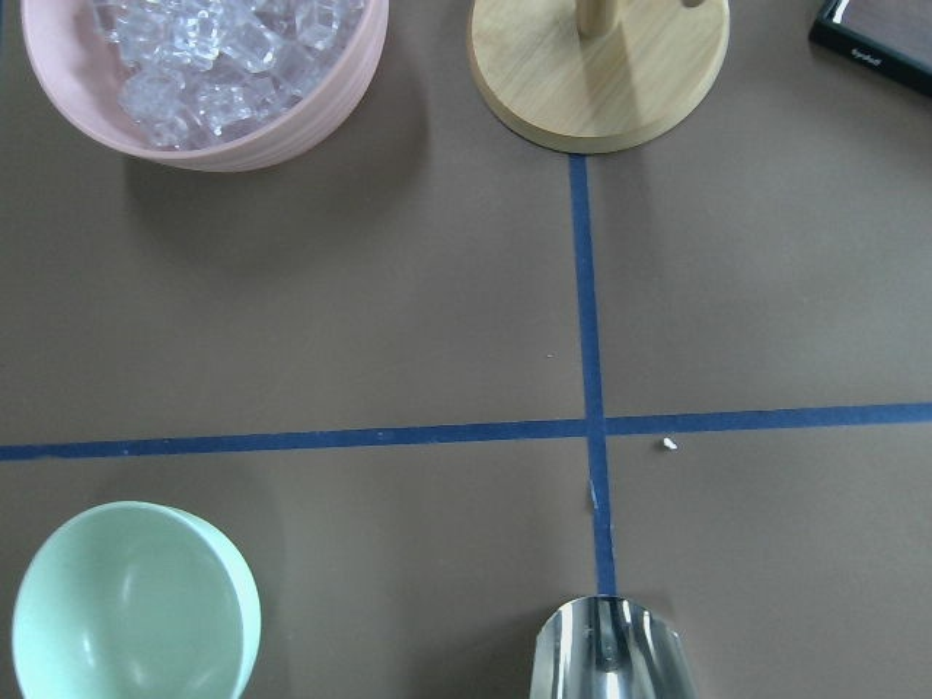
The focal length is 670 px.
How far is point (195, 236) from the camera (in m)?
0.412
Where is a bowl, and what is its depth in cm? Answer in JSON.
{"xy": [137, 607], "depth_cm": 38.7}
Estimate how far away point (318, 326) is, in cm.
39.5
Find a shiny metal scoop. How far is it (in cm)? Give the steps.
Position in the image: (603, 647)
Edges: (536, 647), (680, 647)
Size in the image = 680 - 536 = 144 px
Actual size ≈ 7.3 cm
Depth = focal length · actual size / size in the image = 670 · 7.3 / 144 = 34.0 cm
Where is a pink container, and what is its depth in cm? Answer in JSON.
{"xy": [79, 72], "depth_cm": 36.5}
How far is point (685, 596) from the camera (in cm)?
35.0
